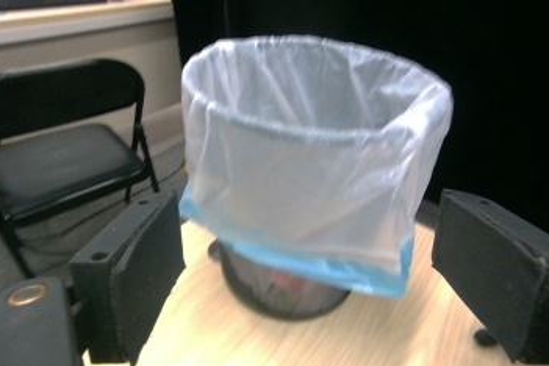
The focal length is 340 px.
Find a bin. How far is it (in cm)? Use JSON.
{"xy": [310, 165], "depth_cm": 23.7}
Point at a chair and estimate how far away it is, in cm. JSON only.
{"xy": [43, 149], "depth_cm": 106.3}
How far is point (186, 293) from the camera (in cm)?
42.9
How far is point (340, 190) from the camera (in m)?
0.247
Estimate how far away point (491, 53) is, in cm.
91.8
